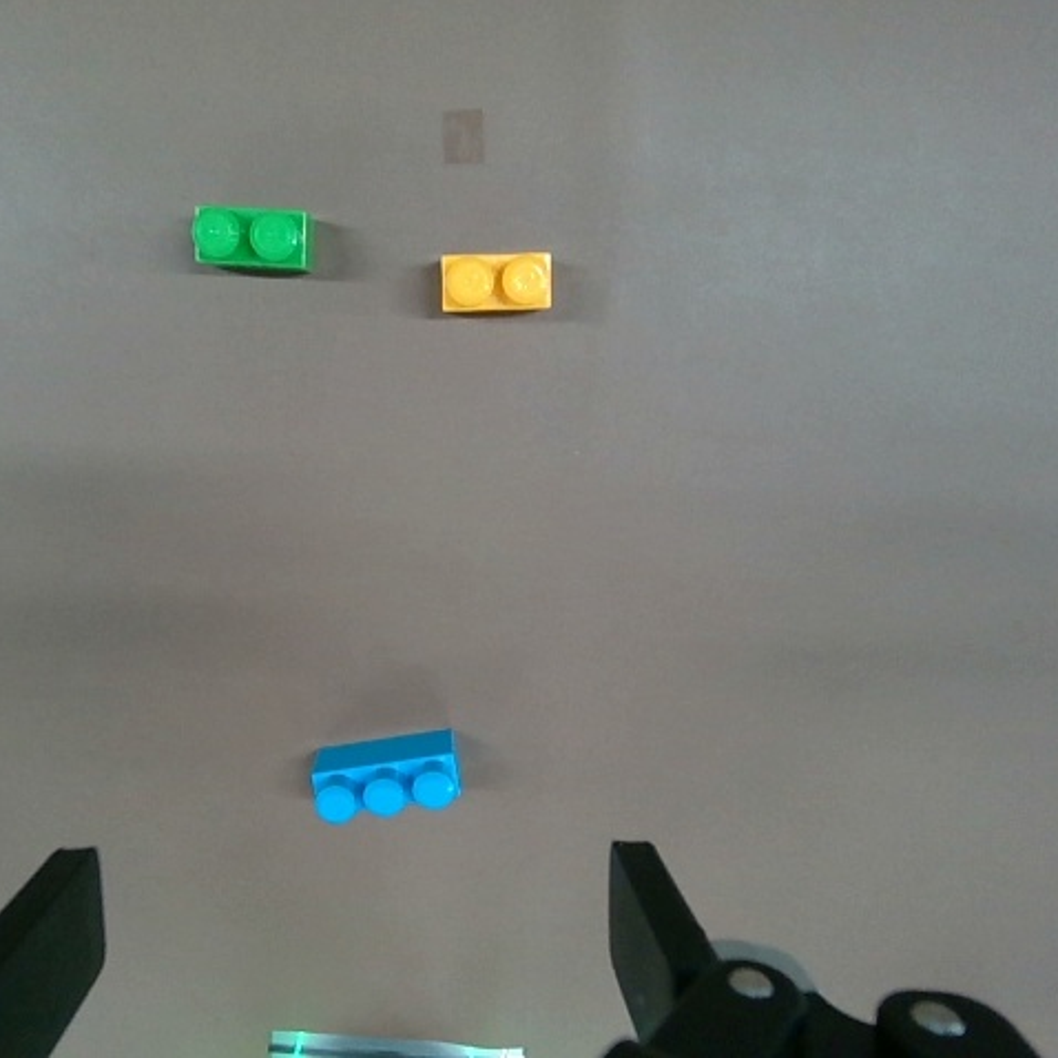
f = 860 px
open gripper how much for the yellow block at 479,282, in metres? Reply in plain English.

The real width of the yellow block at 479,282 is roughly 0.031 m.

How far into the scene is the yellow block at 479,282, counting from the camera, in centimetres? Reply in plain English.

In this image, the depth of the yellow block at 479,282 is roughly 47.6 cm.

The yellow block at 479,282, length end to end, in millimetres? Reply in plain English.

The overall length of the yellow block at 479,282 works out to 60 mm.

